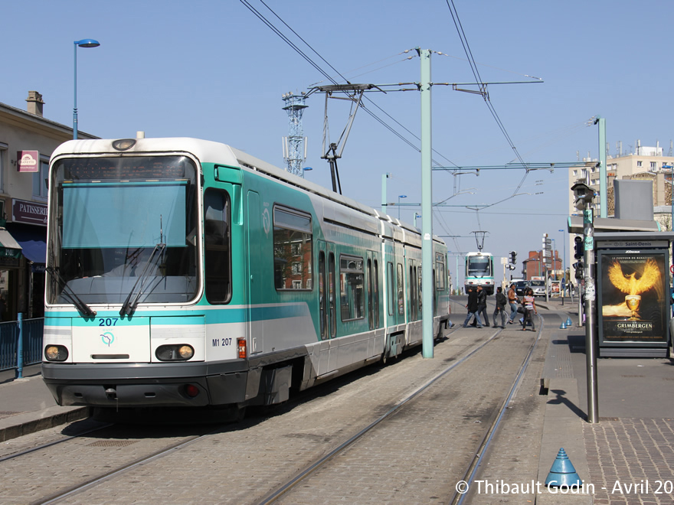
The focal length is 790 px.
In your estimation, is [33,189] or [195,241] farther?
[33,189]

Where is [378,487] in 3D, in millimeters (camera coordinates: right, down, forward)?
(341, 1919, 6475)

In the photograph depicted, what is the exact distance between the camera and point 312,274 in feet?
38.0

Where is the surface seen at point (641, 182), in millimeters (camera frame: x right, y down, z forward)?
(7763, -1788, 20318)

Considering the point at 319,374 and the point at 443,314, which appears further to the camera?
the point at 443,314

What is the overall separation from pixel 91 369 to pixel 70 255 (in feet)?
4.13

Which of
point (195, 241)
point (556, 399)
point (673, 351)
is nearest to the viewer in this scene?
point (195, 241)

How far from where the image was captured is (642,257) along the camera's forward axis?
1625 cm

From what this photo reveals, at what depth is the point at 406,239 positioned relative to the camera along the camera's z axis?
19.2 metres

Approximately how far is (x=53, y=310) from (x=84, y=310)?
463 mm

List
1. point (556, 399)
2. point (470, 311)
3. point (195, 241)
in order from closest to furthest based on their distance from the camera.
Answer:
1. point (195, 241)
2. point (556, 399)
3. point (470, 311)

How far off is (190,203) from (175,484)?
310 cm

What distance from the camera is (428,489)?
6.44 meters

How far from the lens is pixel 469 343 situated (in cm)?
2379

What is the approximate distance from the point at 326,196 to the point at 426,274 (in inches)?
259

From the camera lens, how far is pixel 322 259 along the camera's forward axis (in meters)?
12.0

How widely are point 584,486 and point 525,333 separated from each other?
22.8 m

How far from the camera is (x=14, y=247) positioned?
18223 millimetres

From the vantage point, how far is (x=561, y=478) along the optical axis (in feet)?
19.9

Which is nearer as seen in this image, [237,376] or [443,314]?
[237,376]

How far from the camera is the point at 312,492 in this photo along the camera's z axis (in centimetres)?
630

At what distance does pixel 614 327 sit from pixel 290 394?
7760 millimetres

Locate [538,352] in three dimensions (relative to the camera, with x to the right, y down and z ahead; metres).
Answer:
(5.32, 2.64, 20.97)
